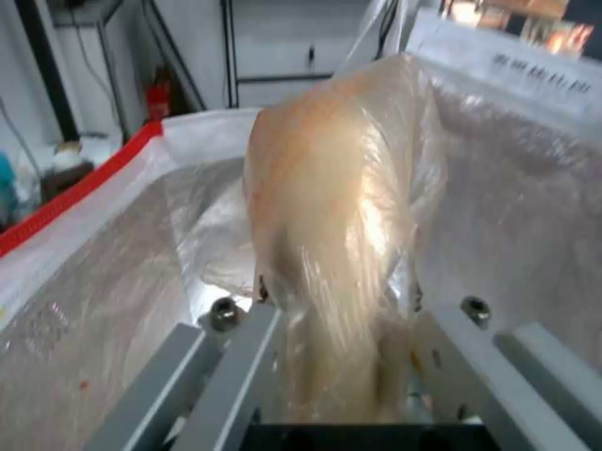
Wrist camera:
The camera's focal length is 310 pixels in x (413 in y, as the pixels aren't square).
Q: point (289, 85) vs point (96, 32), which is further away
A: Point (289, 85).
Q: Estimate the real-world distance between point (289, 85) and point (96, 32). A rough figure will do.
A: Approx. 6 feet.
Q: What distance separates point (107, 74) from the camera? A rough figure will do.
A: Approx. 5 feet.
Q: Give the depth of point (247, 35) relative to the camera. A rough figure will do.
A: Approx. 8 feet.
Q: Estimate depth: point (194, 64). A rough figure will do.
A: Approx. 8 feet.
